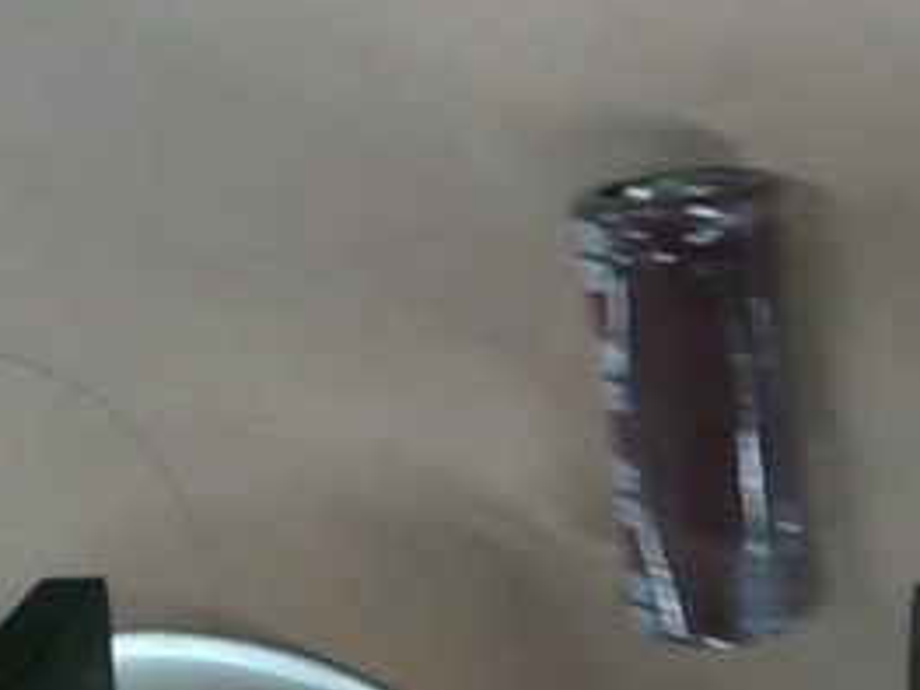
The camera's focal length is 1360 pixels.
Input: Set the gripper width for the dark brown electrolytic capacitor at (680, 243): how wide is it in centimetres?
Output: 2.5
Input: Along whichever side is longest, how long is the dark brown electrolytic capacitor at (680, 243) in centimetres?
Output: 6.5
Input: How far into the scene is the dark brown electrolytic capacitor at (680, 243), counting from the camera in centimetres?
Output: 17.9
